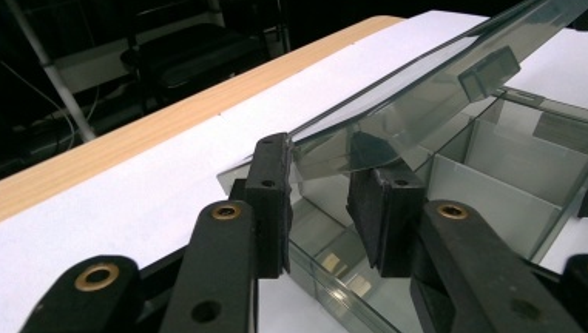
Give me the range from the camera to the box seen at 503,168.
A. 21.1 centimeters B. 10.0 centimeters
A
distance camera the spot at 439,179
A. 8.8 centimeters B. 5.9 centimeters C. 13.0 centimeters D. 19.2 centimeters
D
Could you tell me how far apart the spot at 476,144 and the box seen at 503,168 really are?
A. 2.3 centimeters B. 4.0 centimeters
A
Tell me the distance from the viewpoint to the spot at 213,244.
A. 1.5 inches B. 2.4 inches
B
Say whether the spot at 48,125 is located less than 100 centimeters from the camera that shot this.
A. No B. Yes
A
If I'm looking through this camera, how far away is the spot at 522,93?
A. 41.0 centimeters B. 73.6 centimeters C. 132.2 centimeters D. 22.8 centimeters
D
